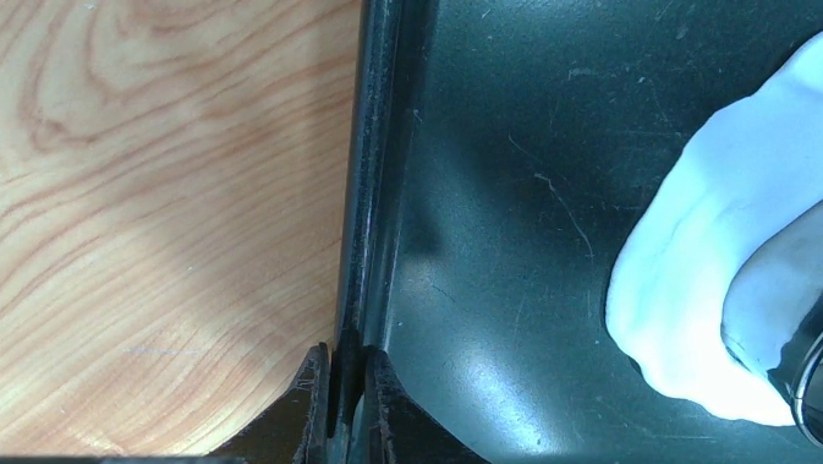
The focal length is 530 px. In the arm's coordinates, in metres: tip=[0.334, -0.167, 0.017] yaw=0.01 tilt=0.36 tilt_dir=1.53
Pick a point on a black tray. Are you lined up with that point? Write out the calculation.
Black tray: pixel (536, 103)
Spot straight below the gripper: (348, 342)
Offset right in the picture ≈ 0.044 m
Offset up in the picture ≈ 0.069 m
Picture right, in the arm's axes = (cos(yaw), sin(yaw)) = (cos(0.01), sin(0.01)) = (1.000, 0.010)
Picture up, in the arm's axes = (-sin(yaw), cos(yaw)) = (-0.010, 1.000)
Move = offset right × picture right + offset up × picture up = 0.044 × (1.000, 0.010) + 0.069 × (-0.010, 1.000) = (0.043, 0.069) m
New position = tip + move = (0.334, -0.167) + (0.043, 0.069) = (0.377, -0.098) m
Length of the move = √(0.043² + 0.069²) = 0.081 m
Lined up (within 0.02 m)? 0.081 ≥ 0.02, so no
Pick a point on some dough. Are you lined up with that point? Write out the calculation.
Dough: pixel (769, 158)
Spot straight below the gripper: (348, 342)
Offset right in the picture ≈ 0.105 m
Offset up in the picture ≈ 0.057 m
Picture right, in the arm's axes = (cos(yaw), sin(yaw)) = (cos(0.01), sin(0.01)) = (1.000, 0.010)
Picture up, in the arm's axes = (-sin(yaw), cos(yaw)) = (-0.010, 1.000)
Move = offset right × picture right + offset up × picture up = 0.105 × (1.000, 0.010) + 0.057 × (-0.010, 1.000) = (0.104, 0.058) m
New position = tip + move = (0.334, -0.167) + (0.104, 0.058) = (0.438, -0.109) m
Length of the move = √(0.104² + 0.058²) = 0.119 m
Lined up (within 0.02 m)? 0.119 ≥ 0.02, so no
